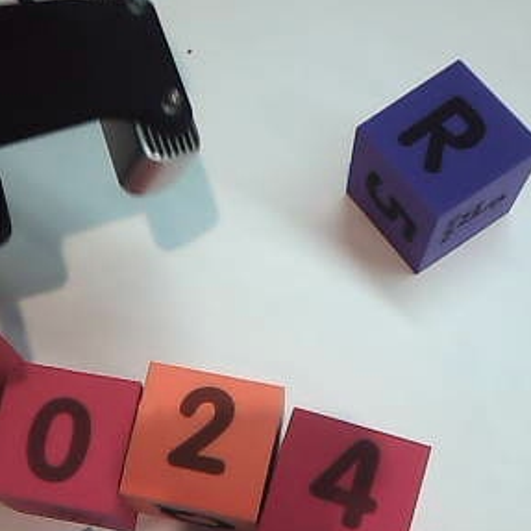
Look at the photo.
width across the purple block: 6.9 centimetres
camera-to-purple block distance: 32.1 centimetres
